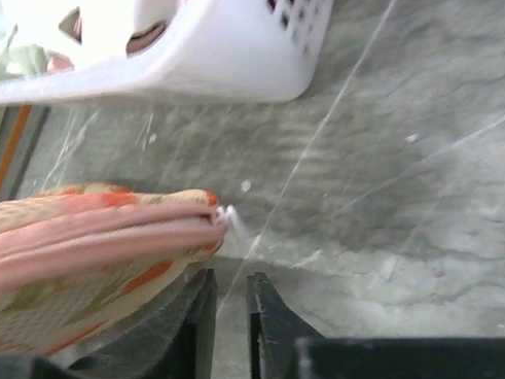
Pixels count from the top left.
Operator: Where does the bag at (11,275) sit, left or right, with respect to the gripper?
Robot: left
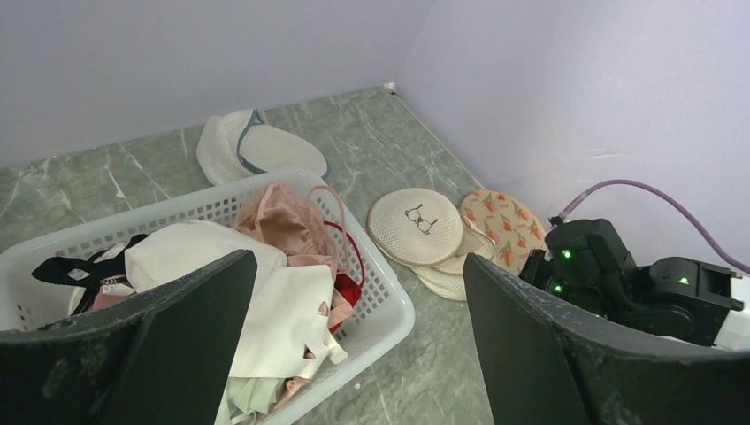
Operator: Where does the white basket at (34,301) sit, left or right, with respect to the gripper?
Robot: left
